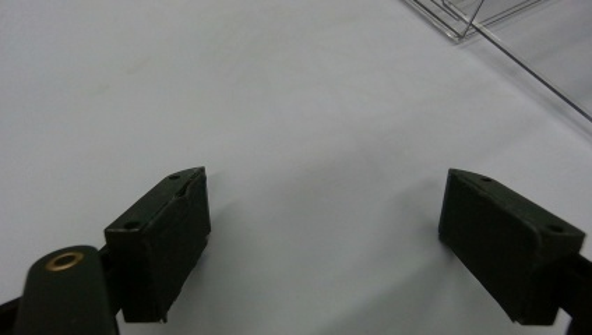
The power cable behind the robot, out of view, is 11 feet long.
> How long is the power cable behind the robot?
The power cable behind the robot is 11 feet long.
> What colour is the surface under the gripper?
The surface is white, looking a bit greyish in this light.
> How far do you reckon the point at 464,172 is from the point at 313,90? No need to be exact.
73 mm
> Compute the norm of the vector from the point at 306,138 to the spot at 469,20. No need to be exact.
105 mm
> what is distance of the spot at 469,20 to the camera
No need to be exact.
148 mm
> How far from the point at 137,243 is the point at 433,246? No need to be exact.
89 mm
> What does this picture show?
It shows a gripper's two open fingers above a plain pale surface, with part of a metal wire object in the top right corner.
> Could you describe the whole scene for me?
Two dark gripper fingers reach in from the lower left and lower right over a pale, mostly empty surface. In the upper right corner, part of something made of thin metal wire is visible, with a long rod running toward the right edge. Soft shadows fall on the surface around the fingers.
